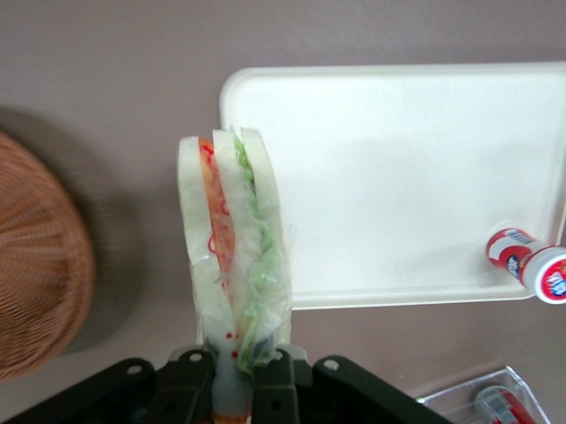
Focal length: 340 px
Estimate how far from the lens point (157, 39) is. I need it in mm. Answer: About 331 millimetres
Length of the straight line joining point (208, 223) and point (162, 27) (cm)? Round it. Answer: About 28 centimetres
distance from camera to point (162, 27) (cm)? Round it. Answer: About 33 centimetres
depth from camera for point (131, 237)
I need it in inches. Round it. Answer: About 15 inches
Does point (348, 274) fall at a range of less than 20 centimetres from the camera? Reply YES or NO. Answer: NO
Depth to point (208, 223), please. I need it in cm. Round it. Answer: About 14 centimetres
